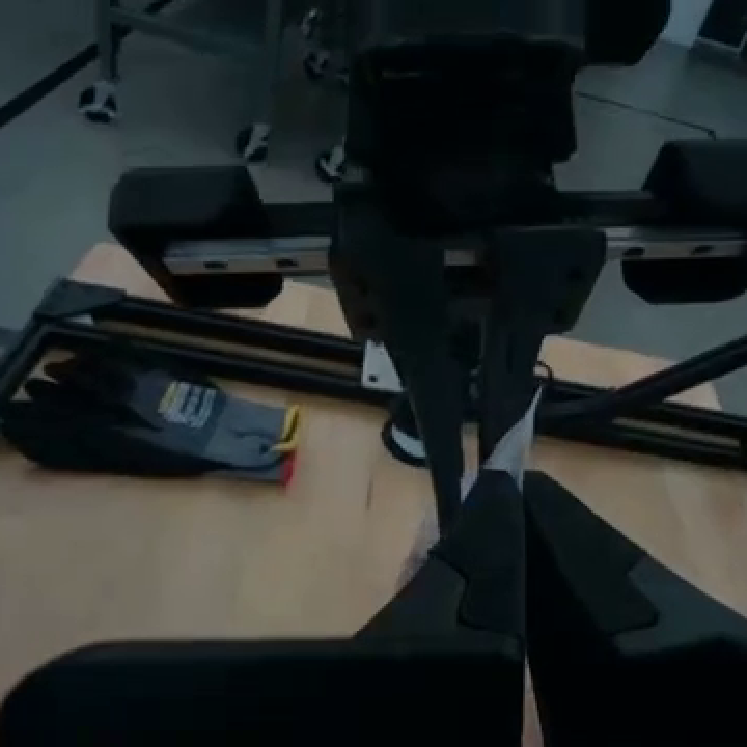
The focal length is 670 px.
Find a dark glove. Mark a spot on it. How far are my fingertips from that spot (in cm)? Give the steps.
Where the fingertips would meet: pixel (525, 497), depth ≈ 11.0 cm
Dark glove: pixel (123, 418), depth ≈ 53.9 cm
Forward = object depth - fingertip depth = 53.9 - 11.0 = 42.9 cm
Right of the fingertips ≈ -28.3 cm
Down from the fingertips ≈ 1.2 cm
Total distance = √(forward² + right² + down²) = √(42.9² + (-28.3)² + 1.2²) = 51.4 cm
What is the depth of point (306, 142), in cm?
288.1
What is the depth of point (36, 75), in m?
2.756
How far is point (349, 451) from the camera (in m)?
0.603
